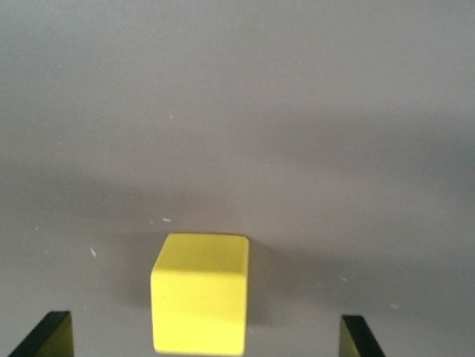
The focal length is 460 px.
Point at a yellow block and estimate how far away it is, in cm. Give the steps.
Position in the image: (199, 275)
Edges: (196, 353), (200, 234)
Size in pixels = √((200 − 196)² + (353 − 234)²) = 119 px
True size ≈ 6.5 cm
Distance = focal length × true size ÷ size in pixels = 460 × 6.5 ÷ 119 = 25.1 cm
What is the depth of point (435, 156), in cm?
25.5
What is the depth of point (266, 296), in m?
0.287
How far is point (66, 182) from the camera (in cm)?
27.5
